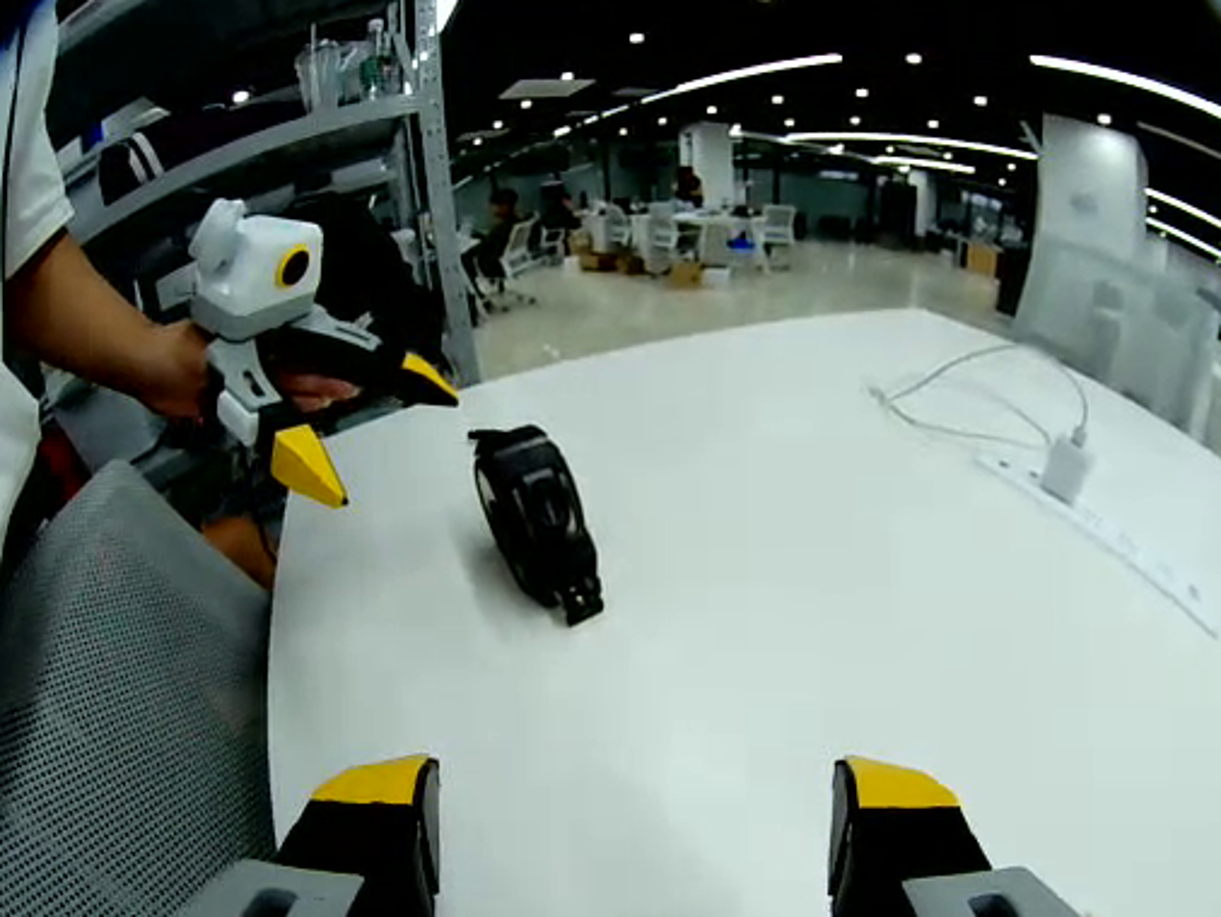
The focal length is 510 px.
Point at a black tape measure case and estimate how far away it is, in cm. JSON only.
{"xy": [529, 498], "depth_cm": 26.3}
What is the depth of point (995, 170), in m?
3.340
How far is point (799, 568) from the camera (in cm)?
29.8
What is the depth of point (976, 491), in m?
0.356
